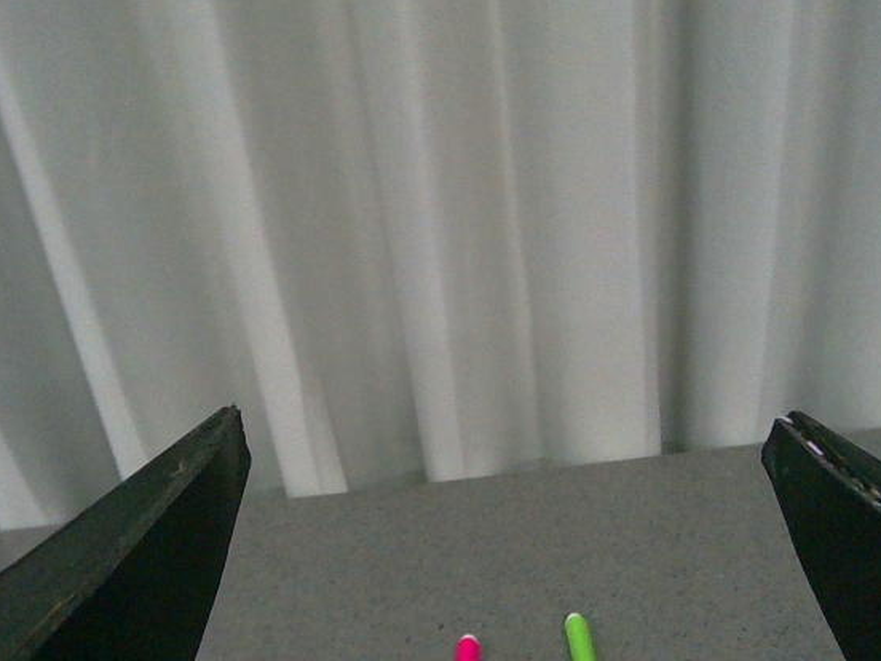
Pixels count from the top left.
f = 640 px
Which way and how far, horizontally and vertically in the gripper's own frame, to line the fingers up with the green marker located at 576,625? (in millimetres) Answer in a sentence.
Move the gripper 84 millimetres to the right and 356 millimetres down.
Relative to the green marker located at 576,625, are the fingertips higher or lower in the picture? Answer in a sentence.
In the picture, the fingertips appear higher than the green marker located at 576,625.
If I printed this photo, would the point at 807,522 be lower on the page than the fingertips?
Yes.
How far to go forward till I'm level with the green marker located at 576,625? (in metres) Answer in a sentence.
Along the tool axis, the green marker located at 576,625 sits beyond the tool tip by 0.187 metres.
